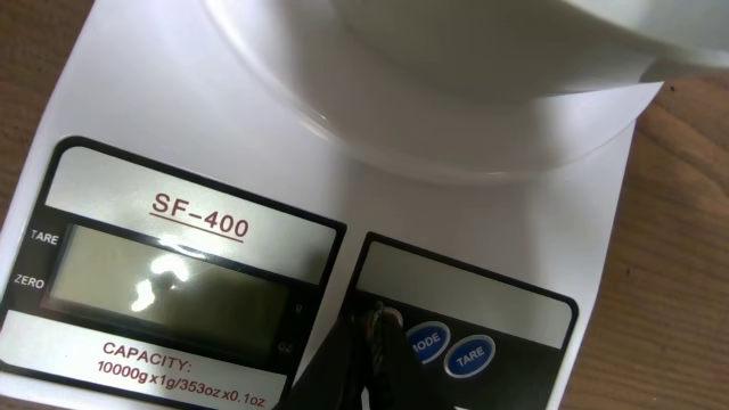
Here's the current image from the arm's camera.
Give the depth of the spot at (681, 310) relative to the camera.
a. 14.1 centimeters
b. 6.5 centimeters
a. 14.1 centimeters
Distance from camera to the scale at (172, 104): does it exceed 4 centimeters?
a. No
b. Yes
b. Yes
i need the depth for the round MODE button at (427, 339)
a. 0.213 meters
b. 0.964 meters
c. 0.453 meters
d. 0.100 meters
d. 0.100 meters
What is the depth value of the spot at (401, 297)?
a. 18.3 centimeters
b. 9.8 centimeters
b. 9.8 centimeters
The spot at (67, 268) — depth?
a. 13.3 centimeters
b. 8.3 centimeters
b. 8.3 centimeters
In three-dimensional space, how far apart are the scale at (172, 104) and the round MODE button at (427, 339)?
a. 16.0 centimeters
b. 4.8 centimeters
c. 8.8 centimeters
c. 8.8 centimeters
